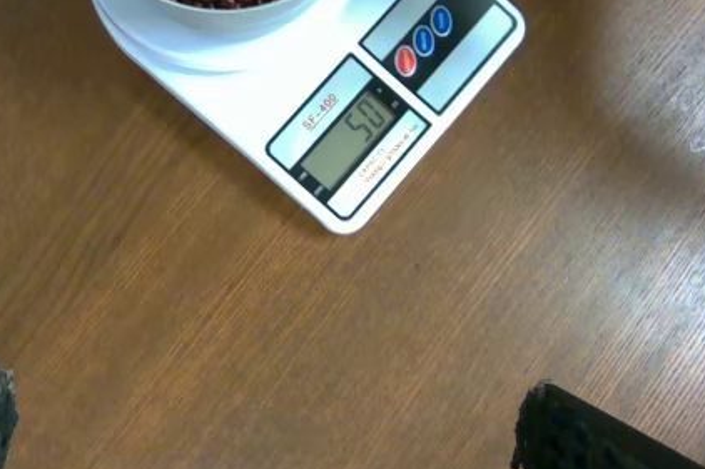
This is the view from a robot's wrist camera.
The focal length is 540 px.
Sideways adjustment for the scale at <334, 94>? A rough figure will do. right: 3 cm
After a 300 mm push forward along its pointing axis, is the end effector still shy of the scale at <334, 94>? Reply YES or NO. NO
